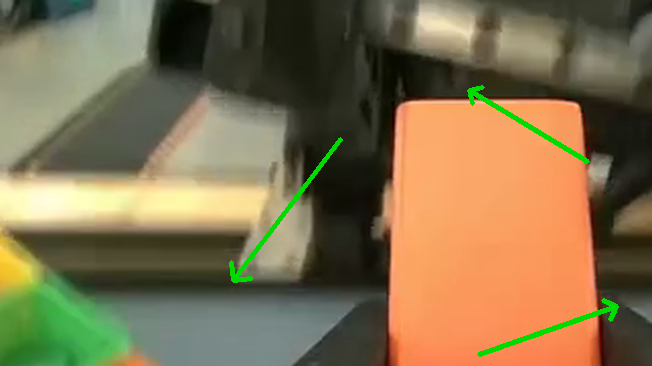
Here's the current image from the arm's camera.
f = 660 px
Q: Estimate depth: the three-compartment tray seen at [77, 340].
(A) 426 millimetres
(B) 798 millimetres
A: (A)
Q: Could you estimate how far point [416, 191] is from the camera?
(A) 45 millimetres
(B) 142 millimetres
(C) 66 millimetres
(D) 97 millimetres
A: (D)
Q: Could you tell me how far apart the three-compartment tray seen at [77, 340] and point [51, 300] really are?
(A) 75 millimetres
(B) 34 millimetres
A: (B)
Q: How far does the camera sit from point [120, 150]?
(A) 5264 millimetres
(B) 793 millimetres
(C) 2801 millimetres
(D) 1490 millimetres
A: (C)
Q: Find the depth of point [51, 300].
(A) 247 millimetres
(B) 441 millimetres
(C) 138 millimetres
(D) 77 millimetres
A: (B)
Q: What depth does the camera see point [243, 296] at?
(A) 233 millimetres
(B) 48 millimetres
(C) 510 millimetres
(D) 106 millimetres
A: (C)
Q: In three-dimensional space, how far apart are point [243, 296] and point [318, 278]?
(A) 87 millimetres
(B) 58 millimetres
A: (B)
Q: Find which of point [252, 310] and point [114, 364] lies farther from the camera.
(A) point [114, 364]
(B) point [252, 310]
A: (B)
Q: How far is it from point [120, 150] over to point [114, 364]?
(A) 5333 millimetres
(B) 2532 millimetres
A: (B)
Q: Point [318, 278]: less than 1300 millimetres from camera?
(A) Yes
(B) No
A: (A)
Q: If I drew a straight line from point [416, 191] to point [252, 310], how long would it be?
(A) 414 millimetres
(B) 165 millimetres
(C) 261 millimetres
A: (A)
